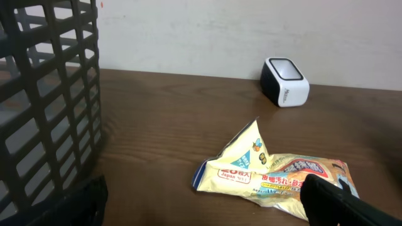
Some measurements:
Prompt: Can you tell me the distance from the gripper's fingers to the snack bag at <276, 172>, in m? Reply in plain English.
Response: Straight-line range from the fingertips to the snack bag at <276, 172>: 0.182 m.

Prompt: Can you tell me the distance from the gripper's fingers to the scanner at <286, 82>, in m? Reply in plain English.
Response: Straight-line range from the fingertips to the scanner at <286, 82>: 0.440 m.

